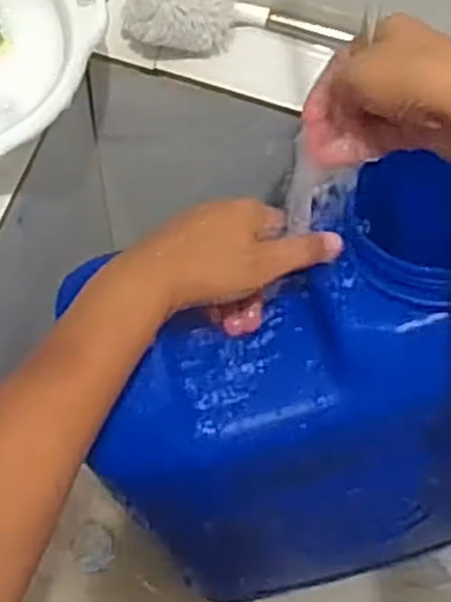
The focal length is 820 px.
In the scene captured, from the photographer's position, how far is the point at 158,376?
1.641 ft

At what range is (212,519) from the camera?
624mm

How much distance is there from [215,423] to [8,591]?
199mm

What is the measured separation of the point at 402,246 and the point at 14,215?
293 mm

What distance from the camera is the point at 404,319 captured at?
19.53 inches

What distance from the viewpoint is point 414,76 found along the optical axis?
0.39 metres

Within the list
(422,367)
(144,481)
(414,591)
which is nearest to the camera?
(422,367)

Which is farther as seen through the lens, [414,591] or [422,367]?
[414,591]

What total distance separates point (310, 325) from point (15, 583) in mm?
250

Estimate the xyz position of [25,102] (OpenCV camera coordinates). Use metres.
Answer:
(-0.134, -0.133, 0.534)

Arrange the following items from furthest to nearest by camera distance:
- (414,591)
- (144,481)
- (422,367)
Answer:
1. (414,591)
2. (144,481)
3. (422,367)

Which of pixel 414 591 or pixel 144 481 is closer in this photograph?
pixel 144 481

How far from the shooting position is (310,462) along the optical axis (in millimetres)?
571

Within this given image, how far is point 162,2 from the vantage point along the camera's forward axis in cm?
58.0

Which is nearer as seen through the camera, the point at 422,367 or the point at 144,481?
the point at 422,367

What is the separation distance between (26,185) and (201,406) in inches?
8.48

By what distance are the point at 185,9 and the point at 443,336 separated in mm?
291

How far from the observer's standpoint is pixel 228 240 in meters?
0.47

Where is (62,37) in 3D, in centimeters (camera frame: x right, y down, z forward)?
(-11.3, -18.3, 54.8)

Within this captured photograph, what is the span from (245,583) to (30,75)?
45.3 centimetres

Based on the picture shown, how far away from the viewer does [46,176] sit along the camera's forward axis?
0.63 meters

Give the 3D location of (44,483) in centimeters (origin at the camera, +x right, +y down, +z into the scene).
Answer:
(-8.1, 8.0, 36.8)

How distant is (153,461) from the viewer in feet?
1.79
